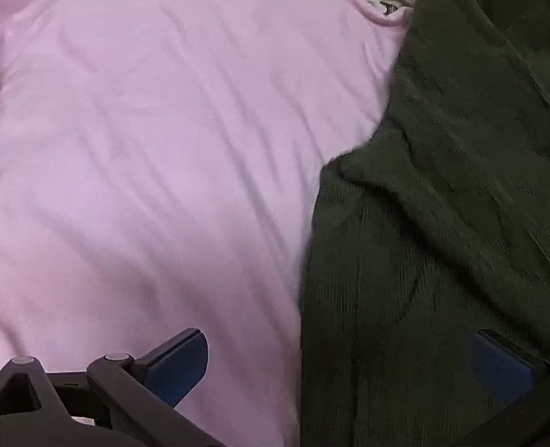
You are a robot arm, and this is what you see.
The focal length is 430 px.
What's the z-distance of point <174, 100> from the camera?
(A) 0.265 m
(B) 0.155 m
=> A
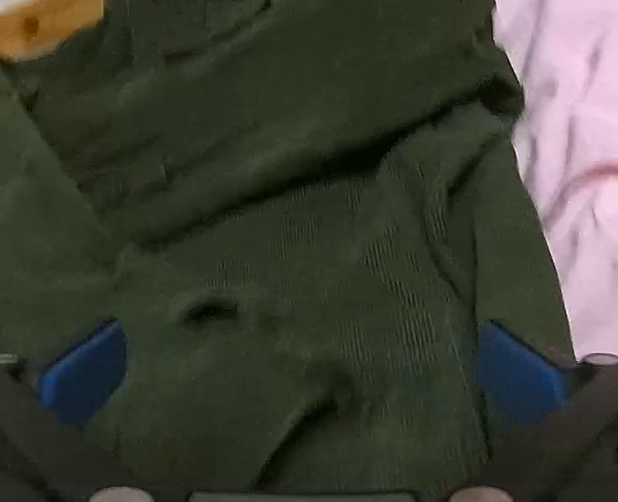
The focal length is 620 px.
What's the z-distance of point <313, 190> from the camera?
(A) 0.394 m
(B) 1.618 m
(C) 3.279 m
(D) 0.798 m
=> A
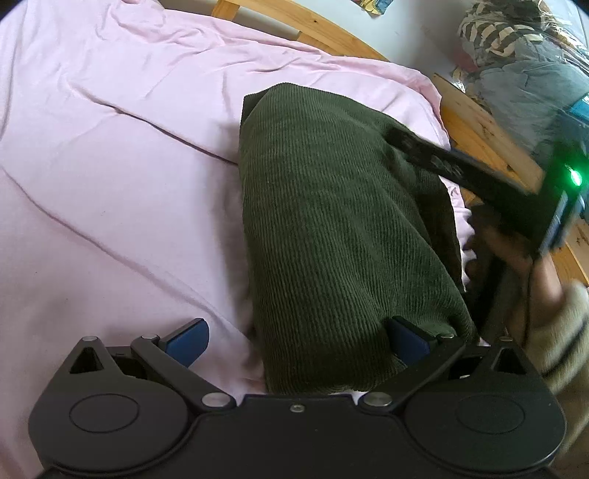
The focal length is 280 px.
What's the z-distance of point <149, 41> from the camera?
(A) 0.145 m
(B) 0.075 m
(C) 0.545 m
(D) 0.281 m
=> D
